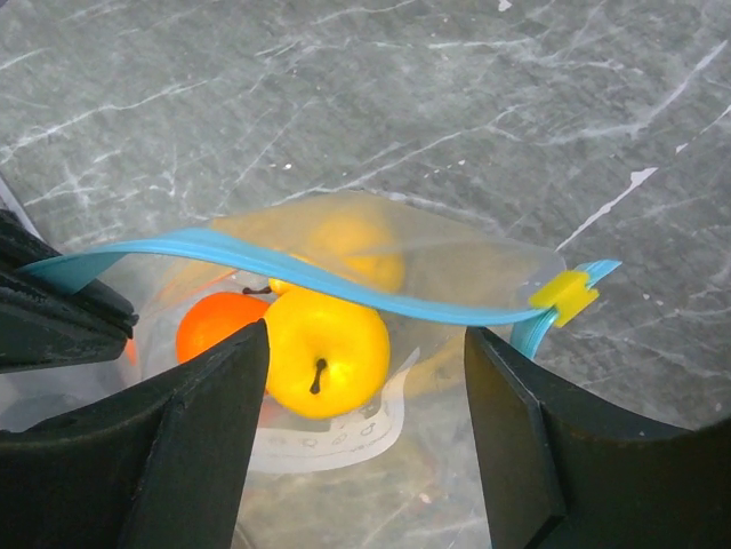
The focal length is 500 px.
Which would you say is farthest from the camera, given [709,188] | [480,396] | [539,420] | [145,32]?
[145,32]

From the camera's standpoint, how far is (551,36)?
39.0 centimetres

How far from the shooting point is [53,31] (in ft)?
1.54

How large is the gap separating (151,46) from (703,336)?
1.701 feet

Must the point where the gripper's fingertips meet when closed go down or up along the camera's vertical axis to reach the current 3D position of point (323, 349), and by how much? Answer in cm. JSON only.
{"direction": "down", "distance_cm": 2.5}

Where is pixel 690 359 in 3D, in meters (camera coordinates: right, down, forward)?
(0.240, 0.063, 0.354)

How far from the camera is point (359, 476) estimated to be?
390mm

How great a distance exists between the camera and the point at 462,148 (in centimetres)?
39.5

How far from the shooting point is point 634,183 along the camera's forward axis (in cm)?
37.0

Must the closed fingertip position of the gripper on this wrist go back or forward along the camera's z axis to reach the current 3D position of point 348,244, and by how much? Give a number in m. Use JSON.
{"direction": "forward", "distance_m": 0.255}

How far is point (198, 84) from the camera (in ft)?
1.45

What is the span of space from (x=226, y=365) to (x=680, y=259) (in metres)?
0.37

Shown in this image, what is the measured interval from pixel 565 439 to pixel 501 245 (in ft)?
1.09

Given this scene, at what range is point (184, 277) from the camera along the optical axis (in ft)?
1.38

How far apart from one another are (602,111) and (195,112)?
0.34 metres

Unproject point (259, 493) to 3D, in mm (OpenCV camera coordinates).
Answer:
(-85, 177, 403)

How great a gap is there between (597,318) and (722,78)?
0.683ft

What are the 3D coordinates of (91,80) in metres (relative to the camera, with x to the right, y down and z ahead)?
(-0.250, -0.177, 0.460)

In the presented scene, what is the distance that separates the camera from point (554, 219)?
0.38 m

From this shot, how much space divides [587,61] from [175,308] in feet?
1.28

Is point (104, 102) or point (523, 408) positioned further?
point (104, 102)

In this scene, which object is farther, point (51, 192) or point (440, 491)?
point (51, 192)

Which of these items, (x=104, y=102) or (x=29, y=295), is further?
(x=104, y=102)

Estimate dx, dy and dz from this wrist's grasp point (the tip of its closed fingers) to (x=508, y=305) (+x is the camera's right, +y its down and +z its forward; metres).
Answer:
(0.110, 0.006, 0.228)

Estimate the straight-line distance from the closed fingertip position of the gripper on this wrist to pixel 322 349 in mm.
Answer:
142

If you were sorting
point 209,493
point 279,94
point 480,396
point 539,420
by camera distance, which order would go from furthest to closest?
point 279,94
point 480,396
point 209,493
point 539,420

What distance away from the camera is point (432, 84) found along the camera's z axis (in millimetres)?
404
